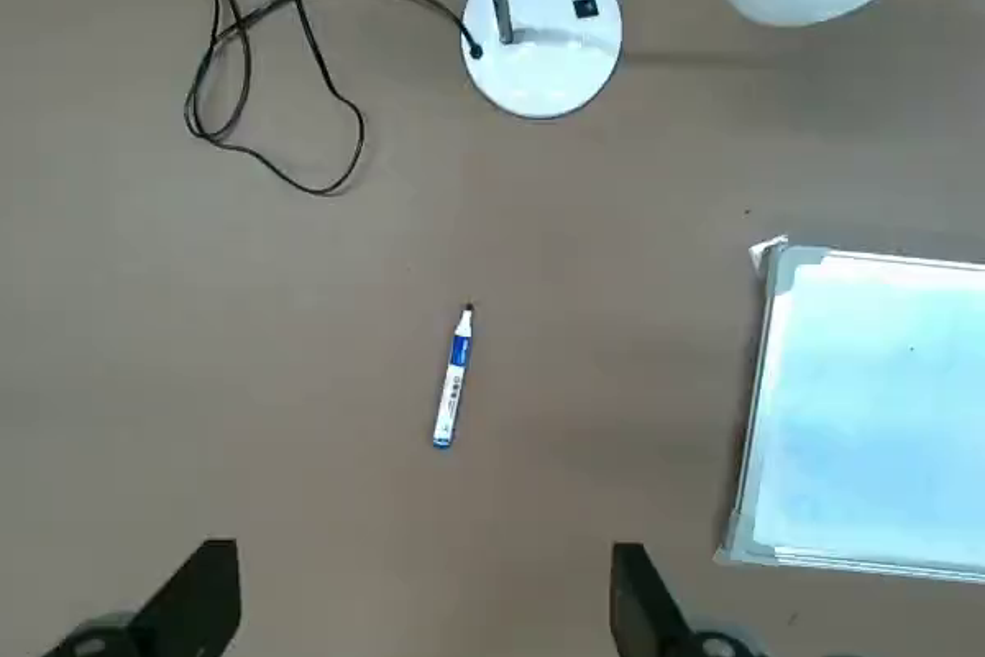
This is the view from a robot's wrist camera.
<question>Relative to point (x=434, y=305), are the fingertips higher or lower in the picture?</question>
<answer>lower</answer>
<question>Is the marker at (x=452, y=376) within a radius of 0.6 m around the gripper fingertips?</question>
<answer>yep</answer>
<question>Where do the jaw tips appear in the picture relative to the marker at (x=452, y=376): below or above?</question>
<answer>below</answer>
